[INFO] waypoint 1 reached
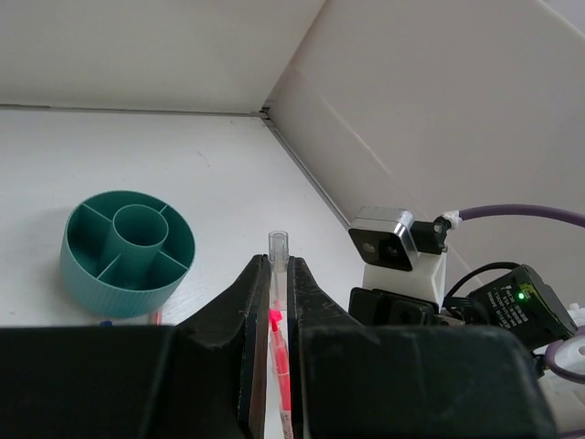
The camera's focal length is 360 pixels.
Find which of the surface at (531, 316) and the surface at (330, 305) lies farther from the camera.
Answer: The surface at (531, 316)
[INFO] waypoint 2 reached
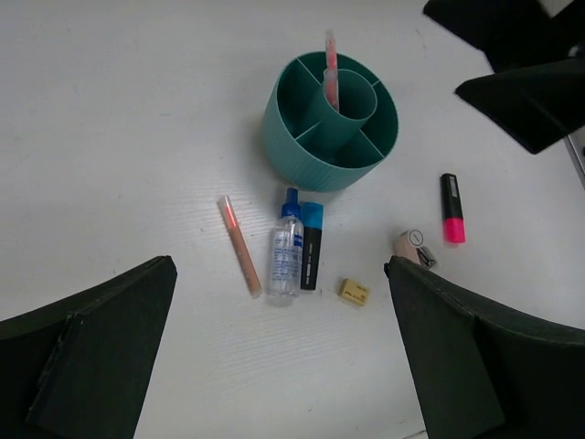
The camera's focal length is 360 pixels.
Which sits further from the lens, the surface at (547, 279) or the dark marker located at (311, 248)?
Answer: The surface at (547, 279)
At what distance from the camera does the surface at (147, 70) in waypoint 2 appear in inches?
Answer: 17 inches
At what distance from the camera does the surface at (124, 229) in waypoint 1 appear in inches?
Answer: 17 inches
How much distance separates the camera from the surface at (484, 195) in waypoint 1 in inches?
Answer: 28 inches
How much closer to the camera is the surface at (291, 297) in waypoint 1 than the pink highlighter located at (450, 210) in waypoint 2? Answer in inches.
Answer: 16 inches
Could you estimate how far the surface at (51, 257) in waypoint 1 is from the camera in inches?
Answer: 18 inches
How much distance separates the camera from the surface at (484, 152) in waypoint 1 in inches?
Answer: 27 inches
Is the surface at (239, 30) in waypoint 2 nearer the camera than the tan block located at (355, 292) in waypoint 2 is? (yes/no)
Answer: No
